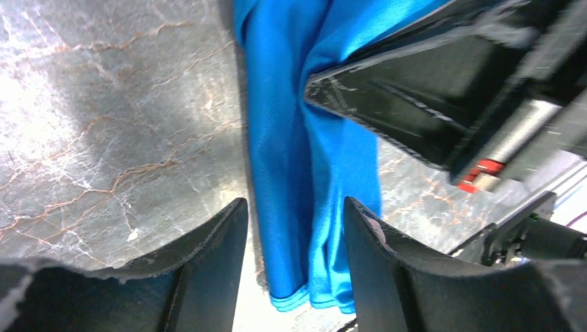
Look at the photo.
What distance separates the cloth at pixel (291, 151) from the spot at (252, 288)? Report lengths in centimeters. about 9.6 centimeters
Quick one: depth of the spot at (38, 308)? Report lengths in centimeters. about 3.4 centimeters
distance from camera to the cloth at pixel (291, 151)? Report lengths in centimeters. about 17.1 centimeters
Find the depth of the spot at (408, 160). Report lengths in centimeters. about 25.0 centimeters
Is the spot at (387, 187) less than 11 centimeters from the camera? no
